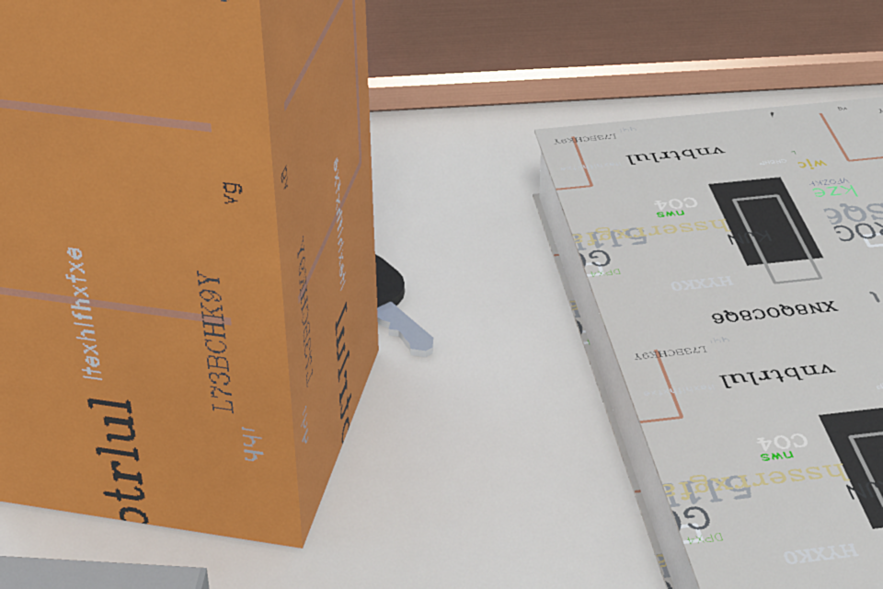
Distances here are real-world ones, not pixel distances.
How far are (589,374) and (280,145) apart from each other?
0.448 feet

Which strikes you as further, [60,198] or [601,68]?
[601,68]

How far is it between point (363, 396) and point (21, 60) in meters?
0.14

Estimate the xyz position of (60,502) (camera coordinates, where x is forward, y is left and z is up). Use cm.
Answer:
(42.0, 8.8, -4.8)

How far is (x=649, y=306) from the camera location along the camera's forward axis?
44.4 centimetres

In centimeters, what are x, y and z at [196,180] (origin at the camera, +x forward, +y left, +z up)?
(35.4, 4.7, 2.2)

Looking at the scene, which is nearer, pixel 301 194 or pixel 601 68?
pixel 301 194

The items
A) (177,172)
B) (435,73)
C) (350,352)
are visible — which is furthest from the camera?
(435,73)

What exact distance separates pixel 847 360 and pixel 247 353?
0.472 feet

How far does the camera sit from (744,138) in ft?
1.65

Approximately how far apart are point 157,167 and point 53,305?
4.7 cm

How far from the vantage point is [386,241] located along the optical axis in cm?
50.4

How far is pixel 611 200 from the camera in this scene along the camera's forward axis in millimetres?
479

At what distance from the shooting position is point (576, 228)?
1.540 feet

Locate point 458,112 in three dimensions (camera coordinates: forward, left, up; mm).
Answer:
(556, -5, 55)

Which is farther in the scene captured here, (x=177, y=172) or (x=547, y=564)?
(x=547, y=564)

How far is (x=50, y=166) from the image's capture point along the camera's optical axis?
35.9 centimetres

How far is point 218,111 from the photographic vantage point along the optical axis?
343mm

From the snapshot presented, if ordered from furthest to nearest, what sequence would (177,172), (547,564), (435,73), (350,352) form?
(435,73) > (350,352) > (547,564) > (177,172)

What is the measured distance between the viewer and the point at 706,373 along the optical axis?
424mm

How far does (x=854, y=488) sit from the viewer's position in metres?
0.39

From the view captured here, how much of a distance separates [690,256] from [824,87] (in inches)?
5.15

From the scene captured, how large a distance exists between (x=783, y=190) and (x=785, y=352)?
0.07 meters
